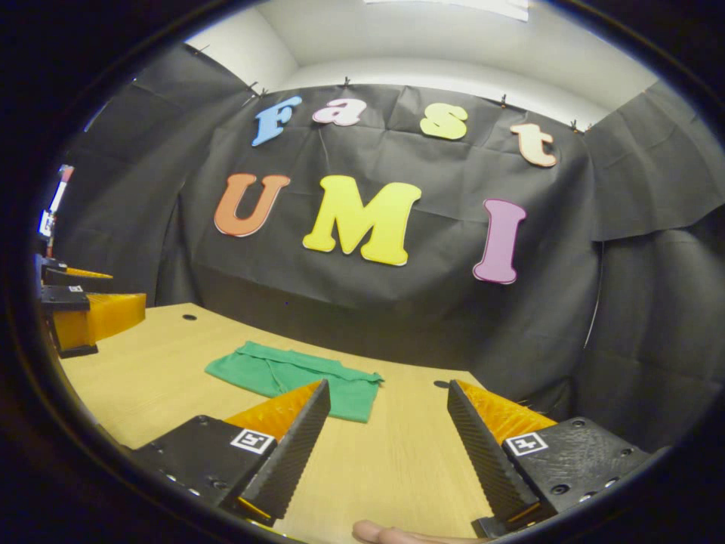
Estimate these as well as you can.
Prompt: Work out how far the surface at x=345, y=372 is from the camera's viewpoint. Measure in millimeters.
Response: 599 millimeters

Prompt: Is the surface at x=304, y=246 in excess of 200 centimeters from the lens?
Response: nope

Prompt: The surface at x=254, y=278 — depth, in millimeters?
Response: 779 millimeters

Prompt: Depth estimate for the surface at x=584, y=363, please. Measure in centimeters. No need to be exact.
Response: 49 centimeters

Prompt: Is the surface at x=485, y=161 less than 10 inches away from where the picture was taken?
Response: nope

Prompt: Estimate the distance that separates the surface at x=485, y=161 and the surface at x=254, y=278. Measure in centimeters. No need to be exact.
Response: 96 centimeters

